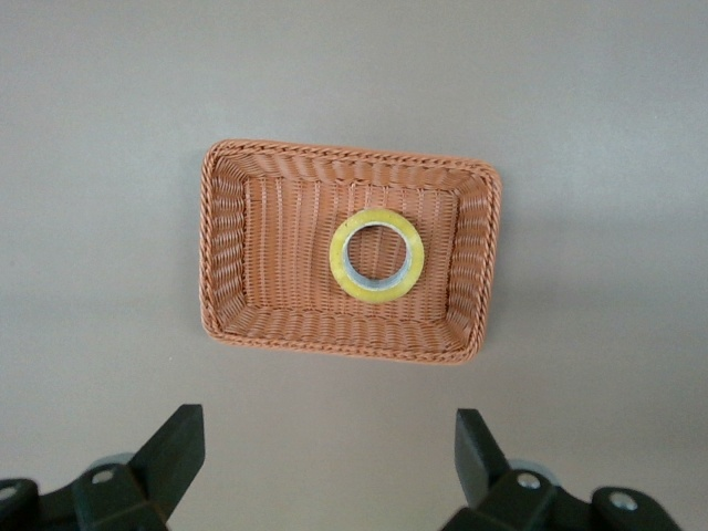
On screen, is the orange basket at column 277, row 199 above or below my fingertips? above
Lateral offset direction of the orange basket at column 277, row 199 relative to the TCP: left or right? left
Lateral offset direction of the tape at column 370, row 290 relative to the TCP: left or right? right
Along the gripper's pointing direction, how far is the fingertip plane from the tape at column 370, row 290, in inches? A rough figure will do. approx. 14in
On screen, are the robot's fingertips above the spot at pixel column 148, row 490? yes
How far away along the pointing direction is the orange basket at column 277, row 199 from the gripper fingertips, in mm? approx. 397mm
